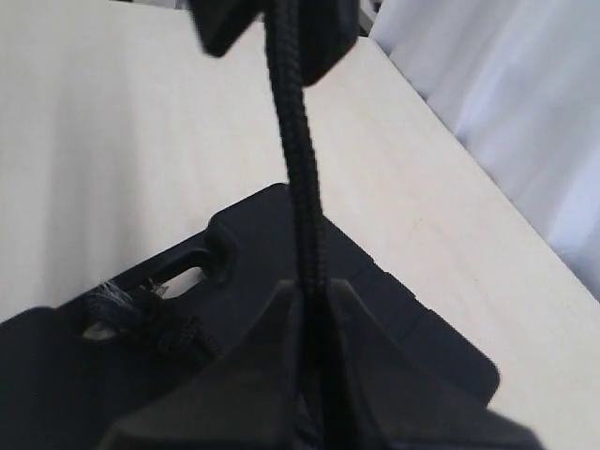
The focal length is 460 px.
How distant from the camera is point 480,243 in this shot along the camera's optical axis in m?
0.50

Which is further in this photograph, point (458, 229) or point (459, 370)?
point (458, 229)

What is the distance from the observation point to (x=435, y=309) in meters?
0.41

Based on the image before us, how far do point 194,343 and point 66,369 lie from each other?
0.06 m

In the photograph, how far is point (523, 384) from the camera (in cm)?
38.2

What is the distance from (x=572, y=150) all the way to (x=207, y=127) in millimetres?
400

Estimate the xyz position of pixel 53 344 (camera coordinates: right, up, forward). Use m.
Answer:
(-0.127, -0.072, 0.241)

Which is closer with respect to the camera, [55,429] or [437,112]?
[55,429]

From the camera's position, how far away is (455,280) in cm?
44.8

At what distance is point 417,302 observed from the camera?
12.84 inches

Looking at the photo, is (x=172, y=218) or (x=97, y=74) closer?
(x=172, y=218)

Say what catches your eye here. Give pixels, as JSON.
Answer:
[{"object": "cord", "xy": [301, 160]}]

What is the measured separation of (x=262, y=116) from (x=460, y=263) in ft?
0.91

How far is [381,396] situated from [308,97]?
0.58 meters

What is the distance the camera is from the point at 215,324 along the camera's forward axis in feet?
0.90

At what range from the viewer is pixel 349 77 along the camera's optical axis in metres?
0.70

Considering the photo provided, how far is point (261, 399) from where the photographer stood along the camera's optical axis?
2.55 inches

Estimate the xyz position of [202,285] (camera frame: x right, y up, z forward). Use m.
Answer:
(-0.061, -0.050, 0.291)
